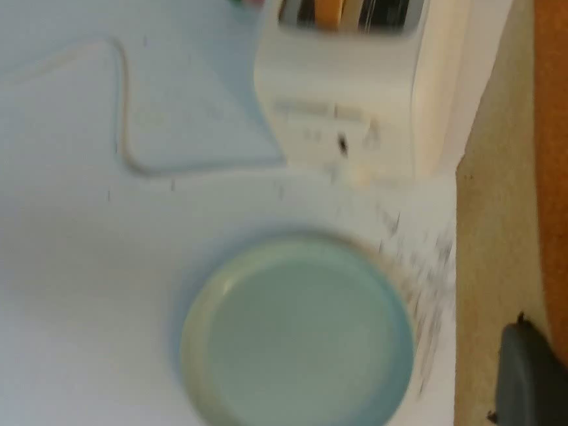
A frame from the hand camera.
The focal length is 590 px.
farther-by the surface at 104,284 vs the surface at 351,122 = 0.135 meters.
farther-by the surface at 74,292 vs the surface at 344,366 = 0.088 meters.
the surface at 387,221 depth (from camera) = 0.535 meters.
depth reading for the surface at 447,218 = 0.524 meters.
